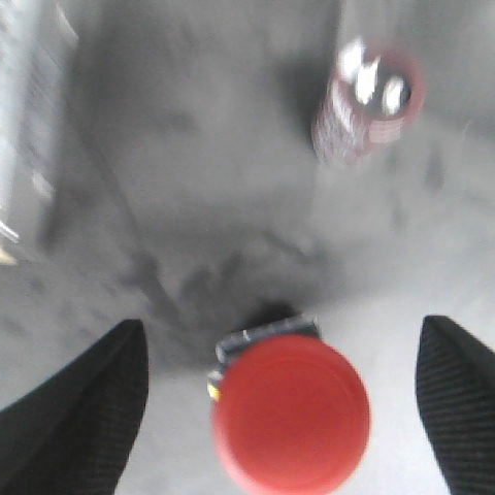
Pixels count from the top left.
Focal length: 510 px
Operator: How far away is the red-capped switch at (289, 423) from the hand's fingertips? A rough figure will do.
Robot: 0.02 meters
